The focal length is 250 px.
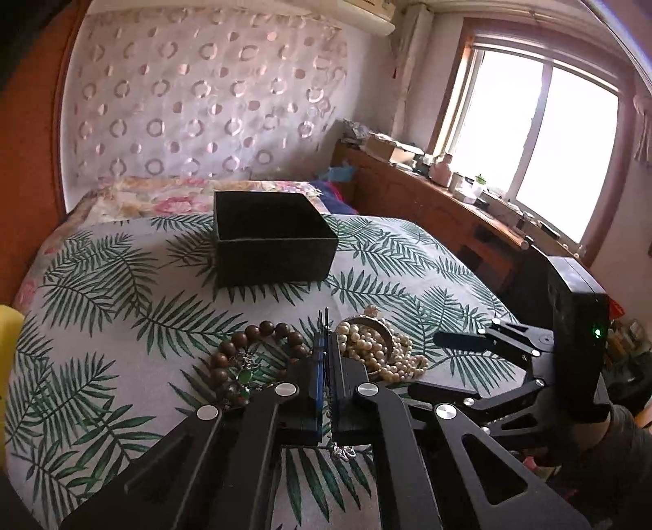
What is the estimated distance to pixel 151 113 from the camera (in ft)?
3.98

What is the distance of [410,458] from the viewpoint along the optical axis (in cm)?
4.7

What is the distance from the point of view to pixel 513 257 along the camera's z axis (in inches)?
40.02

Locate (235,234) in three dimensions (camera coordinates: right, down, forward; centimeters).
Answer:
(-12.3, -5.8, 32.1)

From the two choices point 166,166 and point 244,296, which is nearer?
point 244,296

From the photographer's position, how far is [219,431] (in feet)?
0.19

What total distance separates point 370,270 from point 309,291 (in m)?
0.10

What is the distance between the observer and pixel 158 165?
150.0cm

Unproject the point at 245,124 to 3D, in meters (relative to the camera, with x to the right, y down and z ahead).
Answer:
(-0.641, -1.223, 1.659)

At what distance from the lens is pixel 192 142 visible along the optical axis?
60.66 inches

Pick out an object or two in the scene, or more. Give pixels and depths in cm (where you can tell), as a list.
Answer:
- open black box [269, 237]
- brown wooden bead bracelet [261, 347]
- floral blanket [163, 200]: 95.1 cm

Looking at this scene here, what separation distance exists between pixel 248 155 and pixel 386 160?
112.0 centimetres

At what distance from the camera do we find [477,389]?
0.21 m

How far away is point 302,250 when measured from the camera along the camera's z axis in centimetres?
25.2

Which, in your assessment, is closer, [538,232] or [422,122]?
[538,232]

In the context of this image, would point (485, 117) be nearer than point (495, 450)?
No

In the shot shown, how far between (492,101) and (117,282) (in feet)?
7.62

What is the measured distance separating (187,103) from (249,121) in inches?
21.36
